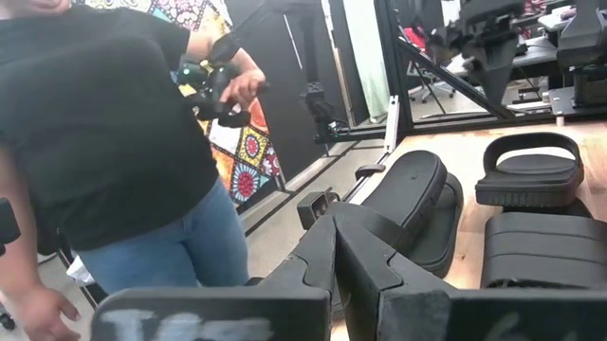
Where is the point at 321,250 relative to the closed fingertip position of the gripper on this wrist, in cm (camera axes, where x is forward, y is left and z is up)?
(-3.3, 0.6, -0.1)

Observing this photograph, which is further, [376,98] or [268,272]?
[376,98]

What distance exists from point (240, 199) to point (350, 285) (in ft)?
8.751

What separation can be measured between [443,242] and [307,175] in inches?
120.92

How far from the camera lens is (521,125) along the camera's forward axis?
2.134 ft

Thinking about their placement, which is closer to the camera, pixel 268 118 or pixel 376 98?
pixel 268 118

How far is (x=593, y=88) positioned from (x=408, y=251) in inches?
21.64

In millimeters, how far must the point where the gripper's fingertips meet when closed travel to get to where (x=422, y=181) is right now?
279

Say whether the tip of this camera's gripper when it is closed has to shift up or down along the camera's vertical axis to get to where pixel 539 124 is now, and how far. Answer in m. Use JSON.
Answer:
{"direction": "up", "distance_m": 0.118}

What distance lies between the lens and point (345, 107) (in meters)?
3.788

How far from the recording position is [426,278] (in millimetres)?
62

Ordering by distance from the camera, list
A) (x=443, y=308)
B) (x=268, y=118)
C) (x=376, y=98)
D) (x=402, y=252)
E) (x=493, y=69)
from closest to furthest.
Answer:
(x=443, y=308) → (x=402, y=252) → (x=493, y=69) → (x=268, y=118) → (x=376, y=98)

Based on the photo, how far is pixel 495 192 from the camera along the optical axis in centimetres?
37.8

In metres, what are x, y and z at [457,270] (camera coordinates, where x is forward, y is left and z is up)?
(0.327, -0.164, -0.105)

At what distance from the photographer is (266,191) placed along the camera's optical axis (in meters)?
2.943

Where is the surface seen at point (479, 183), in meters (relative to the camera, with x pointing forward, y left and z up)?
(0.393, -0.225, -0.013)

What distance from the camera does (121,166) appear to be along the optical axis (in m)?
0.583

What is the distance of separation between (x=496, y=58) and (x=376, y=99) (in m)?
3.722

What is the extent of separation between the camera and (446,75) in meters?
0.698

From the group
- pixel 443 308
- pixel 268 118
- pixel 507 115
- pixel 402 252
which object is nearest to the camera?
pixel 443 308

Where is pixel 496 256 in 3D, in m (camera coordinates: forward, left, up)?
(0.241, -0.152, -0.066)

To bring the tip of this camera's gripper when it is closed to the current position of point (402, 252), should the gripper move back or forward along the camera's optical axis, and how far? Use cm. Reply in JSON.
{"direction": "forward", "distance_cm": 20.5}

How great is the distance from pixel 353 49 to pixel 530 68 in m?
2.937

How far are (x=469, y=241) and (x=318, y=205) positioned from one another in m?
0.206

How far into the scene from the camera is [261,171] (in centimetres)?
286.2

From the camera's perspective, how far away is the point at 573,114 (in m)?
0.586

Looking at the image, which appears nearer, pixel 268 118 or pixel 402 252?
pixel 402 252
